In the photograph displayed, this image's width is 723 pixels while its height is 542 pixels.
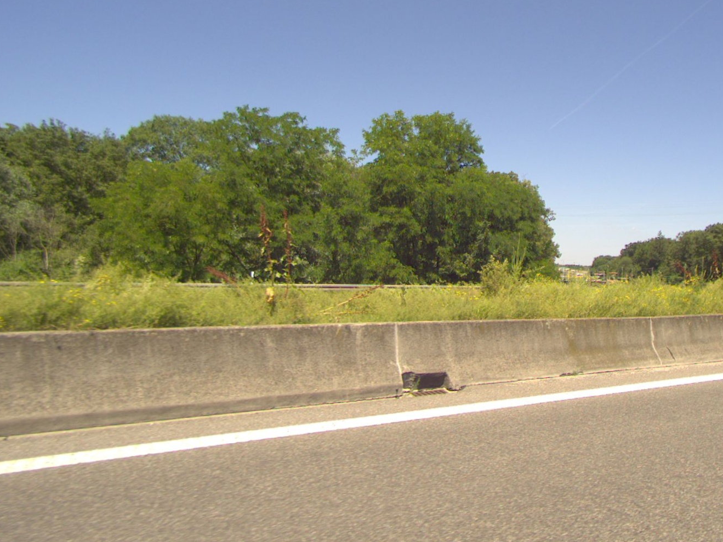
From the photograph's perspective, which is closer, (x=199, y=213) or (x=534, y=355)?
(x=534, y=355)

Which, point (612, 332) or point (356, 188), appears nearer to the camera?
point (612, 332)

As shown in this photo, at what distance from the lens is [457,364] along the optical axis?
7434 millimetres

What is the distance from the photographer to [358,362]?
22.7 feet

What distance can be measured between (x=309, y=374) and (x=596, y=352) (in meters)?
4.85

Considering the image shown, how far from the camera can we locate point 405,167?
37.4m

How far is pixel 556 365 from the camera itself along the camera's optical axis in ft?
26.4

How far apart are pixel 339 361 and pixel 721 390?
17.5 ft

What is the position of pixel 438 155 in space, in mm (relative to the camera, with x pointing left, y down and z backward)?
(-5781, -8282, -39851)

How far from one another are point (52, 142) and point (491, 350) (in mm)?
68420

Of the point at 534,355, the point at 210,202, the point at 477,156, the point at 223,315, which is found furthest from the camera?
the point at 477,156

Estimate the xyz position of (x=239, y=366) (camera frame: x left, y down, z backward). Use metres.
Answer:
(1.37, 1.04, -6.33)

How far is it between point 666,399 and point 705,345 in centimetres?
421

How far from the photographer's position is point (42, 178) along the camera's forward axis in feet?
161

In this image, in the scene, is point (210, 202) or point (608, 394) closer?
point (608, 394)

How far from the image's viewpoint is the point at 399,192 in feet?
133

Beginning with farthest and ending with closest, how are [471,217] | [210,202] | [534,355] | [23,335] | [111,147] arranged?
1. [111,147]
2. [471,217]
3. [210,202]
4. [534,355]
5. [23,335]

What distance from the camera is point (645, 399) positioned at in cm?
639

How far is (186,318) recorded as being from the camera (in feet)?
21.2

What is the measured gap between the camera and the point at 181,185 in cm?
3241

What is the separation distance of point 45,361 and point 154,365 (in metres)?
0.96

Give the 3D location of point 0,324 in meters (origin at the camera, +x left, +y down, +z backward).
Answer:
(3.53, 0.51, -5.74)

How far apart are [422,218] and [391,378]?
3348cm
